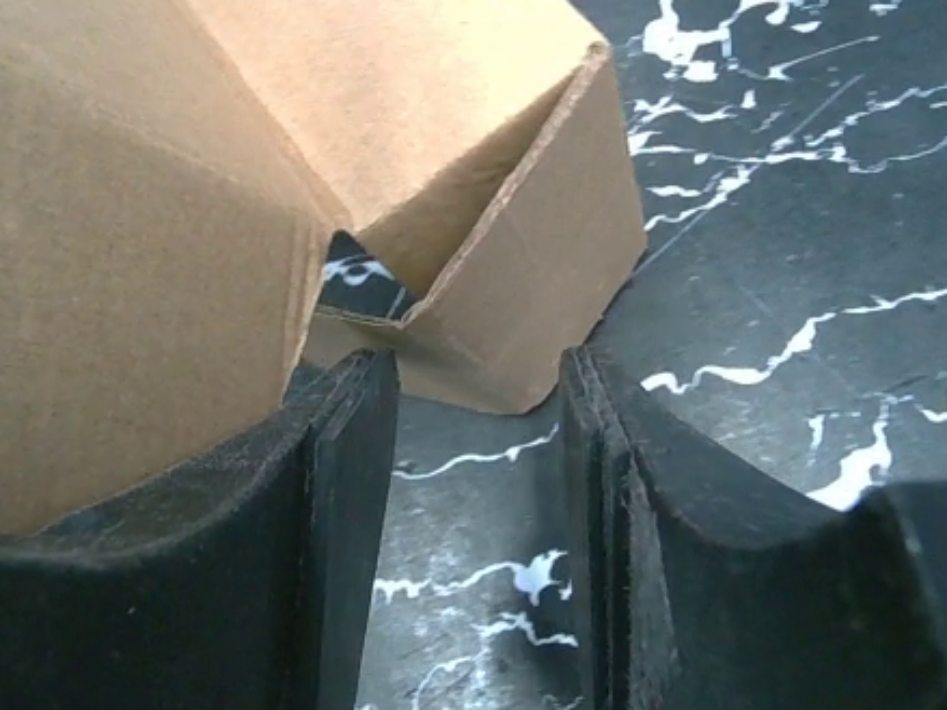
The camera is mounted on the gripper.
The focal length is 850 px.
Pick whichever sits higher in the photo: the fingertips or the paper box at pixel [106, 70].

The paper box at pixel [106, 70].

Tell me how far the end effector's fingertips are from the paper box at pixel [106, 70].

75 mm.

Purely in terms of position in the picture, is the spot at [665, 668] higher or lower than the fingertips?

Lower.

